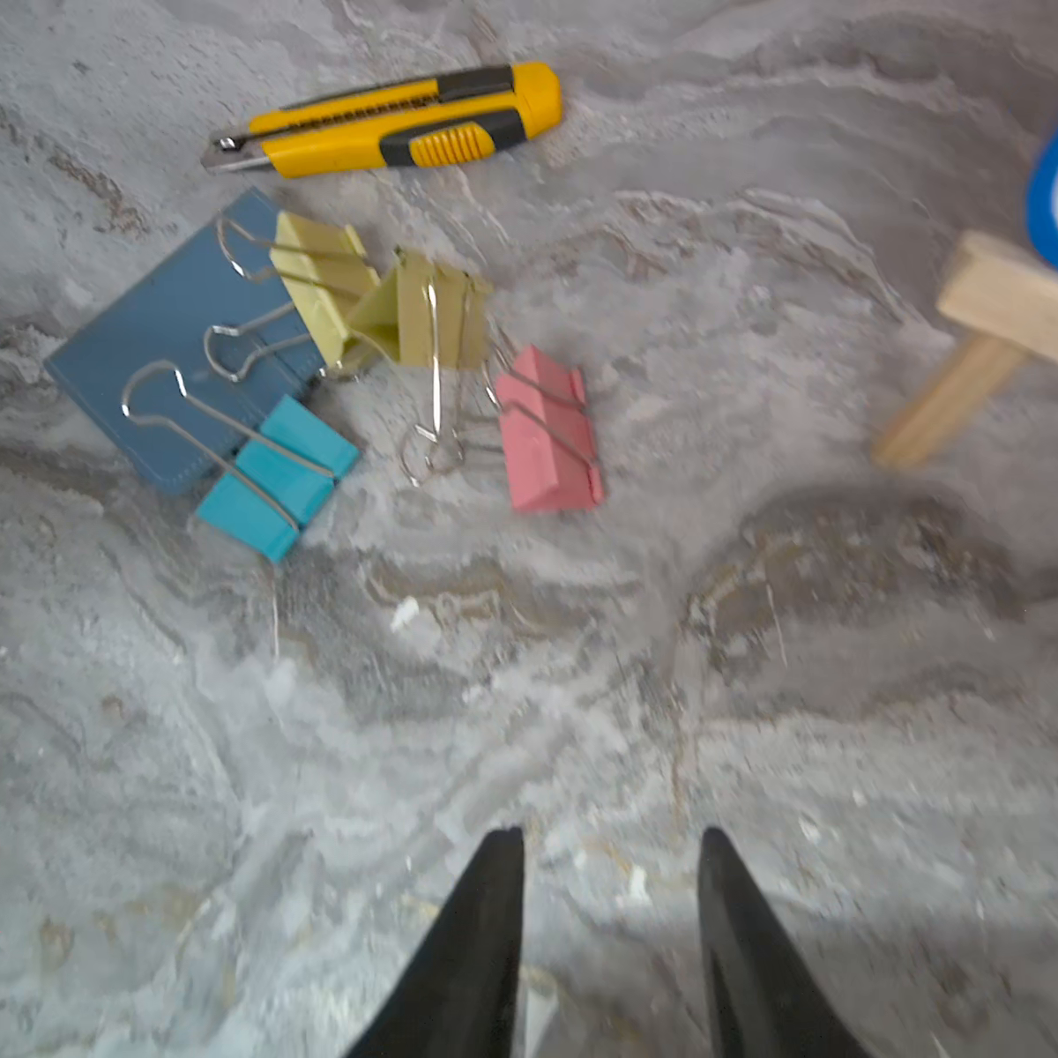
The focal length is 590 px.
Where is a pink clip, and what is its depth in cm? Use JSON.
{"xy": [541, 391], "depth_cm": 21.0}
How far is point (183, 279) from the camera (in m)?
0.24
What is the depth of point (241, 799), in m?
0.21
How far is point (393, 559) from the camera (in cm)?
22.9
